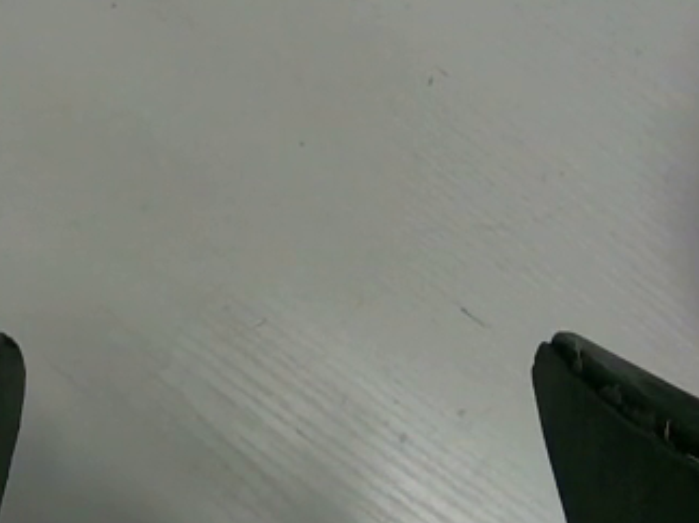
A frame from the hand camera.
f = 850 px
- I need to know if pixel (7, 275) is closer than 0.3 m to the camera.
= Yep.
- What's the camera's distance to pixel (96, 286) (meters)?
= 0.253
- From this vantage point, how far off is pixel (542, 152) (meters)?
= 0.290
